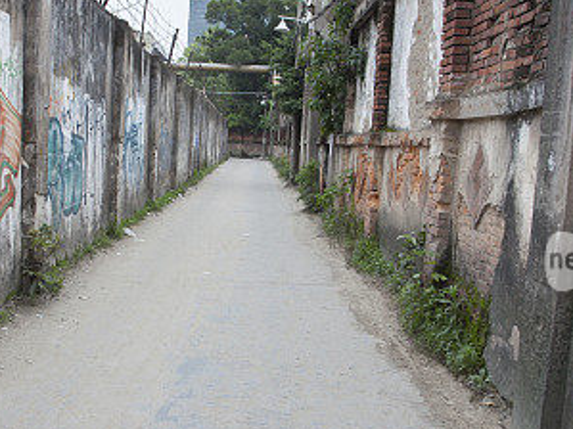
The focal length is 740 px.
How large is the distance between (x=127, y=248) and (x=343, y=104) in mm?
4740

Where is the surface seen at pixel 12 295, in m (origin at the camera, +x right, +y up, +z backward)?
(-2.44, -0.73, -6.29)

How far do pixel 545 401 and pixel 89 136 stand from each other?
6636mm

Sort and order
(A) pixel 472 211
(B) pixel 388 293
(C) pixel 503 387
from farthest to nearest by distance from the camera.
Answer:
(B) pixel 388 293 > (A) pixel 472 211 > (C) pixel 503 387

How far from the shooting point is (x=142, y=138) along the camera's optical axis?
13.2 metres

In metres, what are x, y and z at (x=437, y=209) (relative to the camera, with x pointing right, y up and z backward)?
(1.16, 0.02, -6.01)

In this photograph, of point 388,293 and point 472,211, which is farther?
point 388,293

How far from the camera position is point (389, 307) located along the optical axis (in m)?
7.17

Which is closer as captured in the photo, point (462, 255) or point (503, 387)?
point (503, 387)

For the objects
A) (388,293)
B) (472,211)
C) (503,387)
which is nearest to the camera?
(503,387)

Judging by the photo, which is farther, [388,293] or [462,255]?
[388,293]

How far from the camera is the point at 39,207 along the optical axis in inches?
264

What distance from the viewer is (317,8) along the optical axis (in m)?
17.1

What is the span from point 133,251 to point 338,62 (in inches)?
195

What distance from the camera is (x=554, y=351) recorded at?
3.74 m

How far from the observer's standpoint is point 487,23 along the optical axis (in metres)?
5.62

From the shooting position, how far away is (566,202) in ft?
12.2

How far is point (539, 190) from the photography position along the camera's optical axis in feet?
13.3

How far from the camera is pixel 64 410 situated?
4.05 m

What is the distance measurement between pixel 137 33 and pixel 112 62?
207cm

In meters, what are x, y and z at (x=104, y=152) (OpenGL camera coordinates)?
(-2.50, 0.83, -9.91)

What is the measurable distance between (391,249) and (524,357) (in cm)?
426

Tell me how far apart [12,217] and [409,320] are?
349cm
